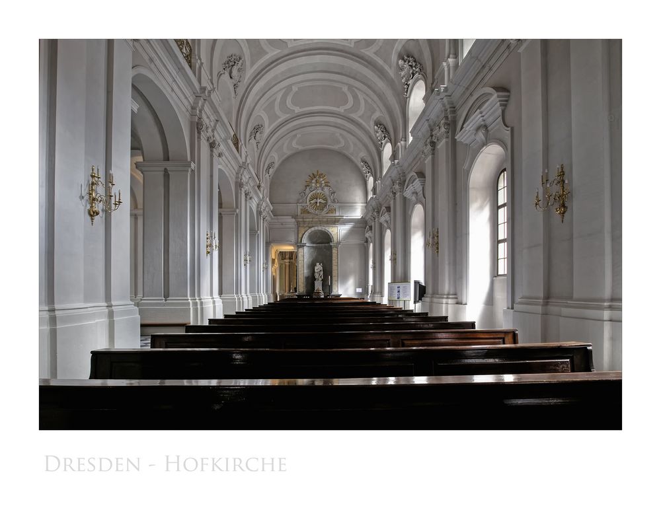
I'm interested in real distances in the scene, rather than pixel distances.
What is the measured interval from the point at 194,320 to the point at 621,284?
7430 mm

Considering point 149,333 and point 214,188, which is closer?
point 149,333

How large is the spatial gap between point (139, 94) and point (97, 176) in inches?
157

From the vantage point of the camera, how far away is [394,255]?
16.2 meters

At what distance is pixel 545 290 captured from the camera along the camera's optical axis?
18.6 ft

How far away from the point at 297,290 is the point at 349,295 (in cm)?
324

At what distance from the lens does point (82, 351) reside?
14.3 feet

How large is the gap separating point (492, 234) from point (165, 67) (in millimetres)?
6889

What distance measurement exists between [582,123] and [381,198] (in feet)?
49.1

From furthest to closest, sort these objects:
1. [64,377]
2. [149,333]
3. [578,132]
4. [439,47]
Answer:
[439,47]
[149,333]
[578,132]
[64,377]

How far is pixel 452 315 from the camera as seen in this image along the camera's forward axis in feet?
30.9

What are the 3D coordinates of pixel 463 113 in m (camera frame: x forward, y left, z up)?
(9.22, -2.75, 2.93)

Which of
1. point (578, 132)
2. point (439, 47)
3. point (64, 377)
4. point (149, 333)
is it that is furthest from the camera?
point (439, 47)

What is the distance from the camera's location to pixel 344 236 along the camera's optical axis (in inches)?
1029

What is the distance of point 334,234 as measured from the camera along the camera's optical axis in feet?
85.6

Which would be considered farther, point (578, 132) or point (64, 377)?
point (578, 132)

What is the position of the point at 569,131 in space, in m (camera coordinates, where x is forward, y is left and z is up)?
(5.27, -2.84, 1.46)

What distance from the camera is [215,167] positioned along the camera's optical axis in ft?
37.0

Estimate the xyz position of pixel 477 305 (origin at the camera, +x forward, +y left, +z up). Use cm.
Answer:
(888, -294, -103)

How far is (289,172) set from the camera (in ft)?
85.3

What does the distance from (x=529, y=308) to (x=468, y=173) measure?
385 centimetres

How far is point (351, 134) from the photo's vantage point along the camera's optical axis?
22.5m

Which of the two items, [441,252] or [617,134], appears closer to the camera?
[617,134]
